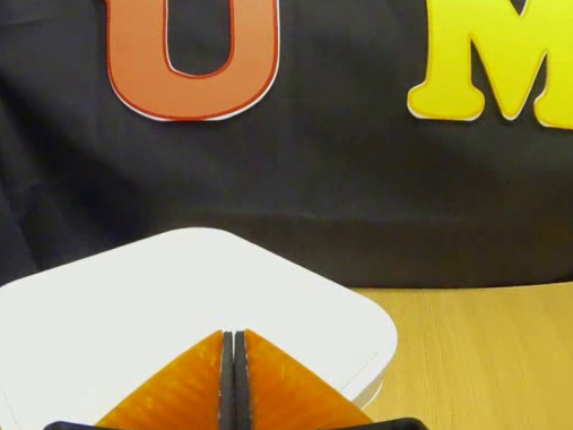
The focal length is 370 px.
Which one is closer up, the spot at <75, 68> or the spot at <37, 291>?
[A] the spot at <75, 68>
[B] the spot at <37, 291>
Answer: B
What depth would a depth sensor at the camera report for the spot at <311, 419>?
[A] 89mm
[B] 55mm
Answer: A
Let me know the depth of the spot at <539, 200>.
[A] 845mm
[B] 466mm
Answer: B
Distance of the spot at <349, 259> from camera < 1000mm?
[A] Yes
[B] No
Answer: A
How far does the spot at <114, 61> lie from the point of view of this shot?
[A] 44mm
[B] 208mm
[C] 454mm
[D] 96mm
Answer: C
